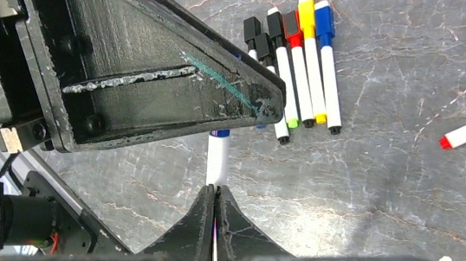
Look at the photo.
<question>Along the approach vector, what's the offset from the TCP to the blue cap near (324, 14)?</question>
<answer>7.1 inches.</answer>
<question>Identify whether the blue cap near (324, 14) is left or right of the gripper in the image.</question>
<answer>Right.</answer>
